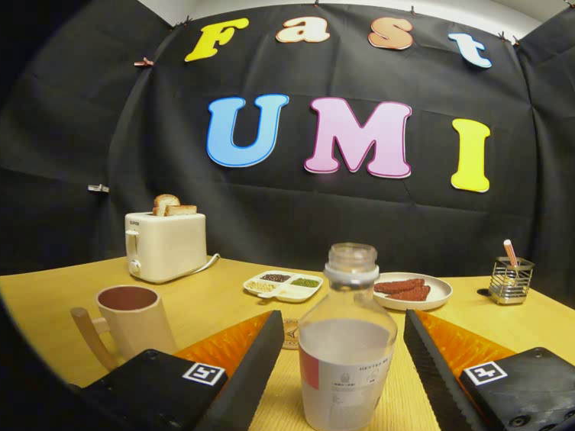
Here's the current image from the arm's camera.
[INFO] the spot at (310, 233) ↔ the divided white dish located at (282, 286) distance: 0.35m
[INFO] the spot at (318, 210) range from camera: 0.78m
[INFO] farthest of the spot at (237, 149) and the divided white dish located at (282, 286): the spot at (237, 149)
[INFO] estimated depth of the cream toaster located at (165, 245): 0.51m
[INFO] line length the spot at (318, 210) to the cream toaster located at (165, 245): 0.47m
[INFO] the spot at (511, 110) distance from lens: 0.59m
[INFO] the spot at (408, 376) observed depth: 0.21m
